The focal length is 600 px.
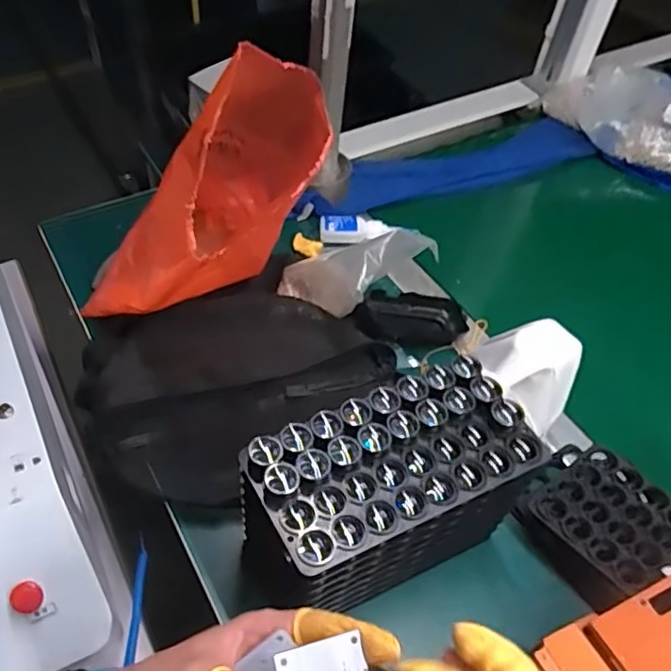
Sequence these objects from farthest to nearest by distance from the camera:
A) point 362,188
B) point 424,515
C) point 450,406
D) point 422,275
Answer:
point 362,188 → point 422,275 → point 450,406 → point 424,515

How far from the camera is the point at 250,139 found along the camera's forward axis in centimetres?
62.8

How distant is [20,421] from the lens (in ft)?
1.90

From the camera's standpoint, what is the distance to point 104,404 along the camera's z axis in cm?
53.3

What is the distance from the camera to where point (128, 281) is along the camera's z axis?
1.899ft

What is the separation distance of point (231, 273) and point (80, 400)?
0.22 meters

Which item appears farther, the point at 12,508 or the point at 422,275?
the point at 422,275

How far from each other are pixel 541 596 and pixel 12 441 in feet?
1.69

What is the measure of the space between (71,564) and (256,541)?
0.652 ft

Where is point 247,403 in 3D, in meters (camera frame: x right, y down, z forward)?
(-0.086, 0.067, 0.565)

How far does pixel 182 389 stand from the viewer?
56.3 centimetres

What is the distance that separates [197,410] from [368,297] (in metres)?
0.22

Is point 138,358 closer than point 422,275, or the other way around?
point 138,358

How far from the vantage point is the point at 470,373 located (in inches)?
17.83

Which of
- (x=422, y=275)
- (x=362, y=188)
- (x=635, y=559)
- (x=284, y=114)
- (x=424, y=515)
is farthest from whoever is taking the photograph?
(x=362, y=188)

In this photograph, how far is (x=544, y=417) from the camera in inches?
21.42

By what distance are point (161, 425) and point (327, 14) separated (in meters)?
0.46

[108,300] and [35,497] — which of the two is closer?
[35,497]

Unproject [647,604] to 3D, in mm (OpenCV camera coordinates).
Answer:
(217, 191, 427)

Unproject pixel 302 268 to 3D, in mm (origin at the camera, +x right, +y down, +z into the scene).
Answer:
(-41, -70, 676)

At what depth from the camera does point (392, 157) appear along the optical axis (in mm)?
955

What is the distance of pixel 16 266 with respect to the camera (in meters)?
1.05

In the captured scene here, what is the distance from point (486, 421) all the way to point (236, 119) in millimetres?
380
